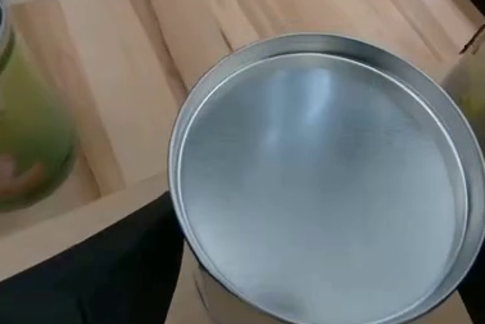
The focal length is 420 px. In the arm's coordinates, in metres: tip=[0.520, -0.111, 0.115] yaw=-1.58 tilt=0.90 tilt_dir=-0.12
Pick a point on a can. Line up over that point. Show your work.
Can: at (326, 199)
Going straight down, the gripper lands at: (316, 204)
Offset right in the picture: about -0.003 m
Offset up in the picture: about -0.007 m
Picture right, in the arm's axes = (cos(yaw), sin(yaw)) = (cos(-1.58), sin(-1.58)) = (-0.009, -1.000)
Picture up, in the arm's axes = (-sin(yaw), cos(yaw)) = (1.000, -0.009)
Move = offset right * picture right + offset up * picture up = -0.003 * (-0.009, -1.000) + (-0.007) * (1.000, -0.009) = (-0.007, 0.003) m
New position = tip + move = (0.520, -0.111) + (-0.007, 0.003) = (0.513, -0.108) m
Distance to move = sqrt((-0.007)^2 + 0.003^2) = 0.008 m
Already lined up (within 0.02 m)? 0.008 < 0.02, so yes
